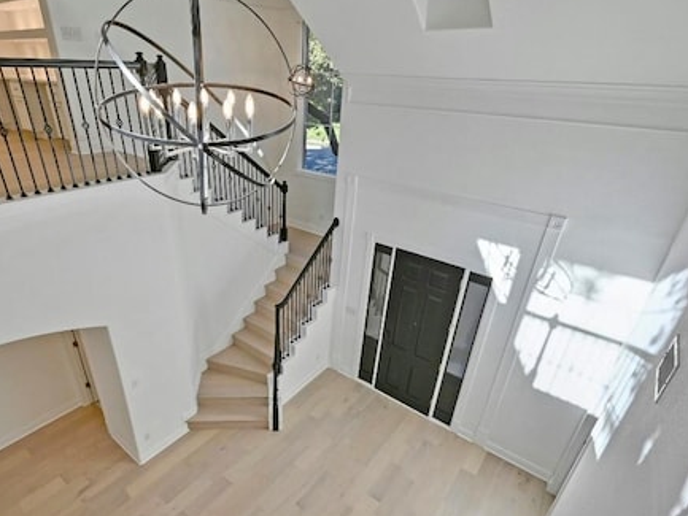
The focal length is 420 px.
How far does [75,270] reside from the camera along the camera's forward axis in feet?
11.6

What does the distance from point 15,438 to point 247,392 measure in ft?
9.75

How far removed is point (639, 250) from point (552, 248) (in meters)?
0.63

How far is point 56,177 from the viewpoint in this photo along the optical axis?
3860 millimetres

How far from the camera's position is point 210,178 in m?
5.41

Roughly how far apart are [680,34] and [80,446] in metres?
6.78

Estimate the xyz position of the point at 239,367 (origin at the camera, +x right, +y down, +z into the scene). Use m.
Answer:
(-1.45, 1.50, 5.44)

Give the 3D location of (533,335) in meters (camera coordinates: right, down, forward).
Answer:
(1.90, 0.82, 4.44)

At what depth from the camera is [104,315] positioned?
3.83m

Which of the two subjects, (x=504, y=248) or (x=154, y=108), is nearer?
(x=154, y=108)

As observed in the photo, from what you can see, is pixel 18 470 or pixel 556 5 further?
pixel 18 470

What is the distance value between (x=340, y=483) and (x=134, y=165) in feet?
13.6

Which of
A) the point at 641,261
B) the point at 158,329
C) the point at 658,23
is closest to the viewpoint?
the point at 658,23

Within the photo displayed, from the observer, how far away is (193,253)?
5.03 metres

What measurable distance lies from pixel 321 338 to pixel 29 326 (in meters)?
3.59

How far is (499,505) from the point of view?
4413 mm

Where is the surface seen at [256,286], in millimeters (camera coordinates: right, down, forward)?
(-1341, 445, 6114)

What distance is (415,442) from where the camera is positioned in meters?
5.08

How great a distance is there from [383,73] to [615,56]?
1.96 metres

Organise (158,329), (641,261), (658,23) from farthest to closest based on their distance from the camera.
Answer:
(158,329) → (641,261) → (658,23)

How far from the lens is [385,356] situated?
5661mm

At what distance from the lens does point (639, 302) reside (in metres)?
3.81

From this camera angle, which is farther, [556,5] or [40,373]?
[40,373]
